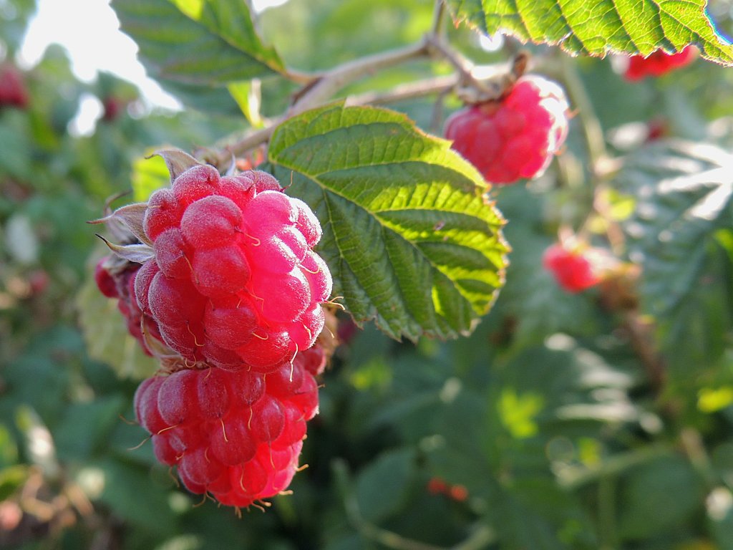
<question>I'm wondering whether the raspberry at column 232, row 271 is less wide than 50 mm. Return a boolean.</question>
<answer>True</answer>
<question>Tell me which of the blurred red berry at column 658, row 63 and the green leaf at column 394, row 219 is more distant from the lens. Tell me briefly.</question>
<answer>That would be the blurred red berry.</answer>
<question>Would a ruler show the raspberry cluster at column 223, row 326 as wider than 10 mm? Return a boolean.</question>
<answer>True</answer>
<question>I want to know how far the blurred red berry at column 658, row 63 is from the raspberry cluster at column 223, row 326. Tell me briefly.</question>
<answer>About 128 mm, straight-line.</answer>
<question>What's the straight distance from the green leaf at column 394, row 219 over to the raspberry at column 232, row 271? Tell me briefly.</question>
<answer>~28 mm</answer>
